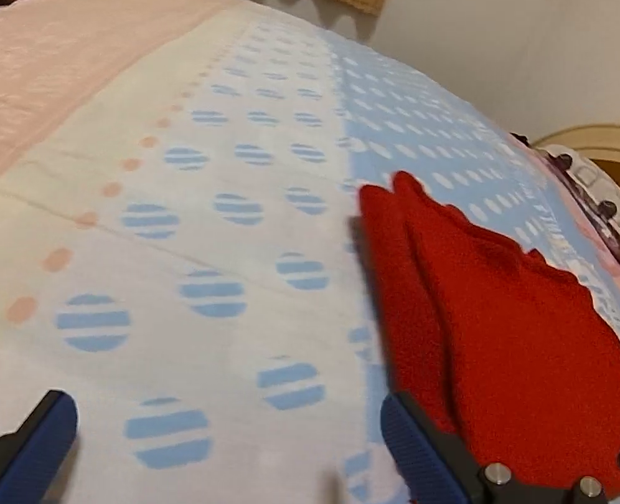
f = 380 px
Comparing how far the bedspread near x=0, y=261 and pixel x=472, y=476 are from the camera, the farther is the bedspread near x=0, y=261.
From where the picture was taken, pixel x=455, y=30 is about 1.775 m away.
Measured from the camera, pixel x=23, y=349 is 0.108 m away.
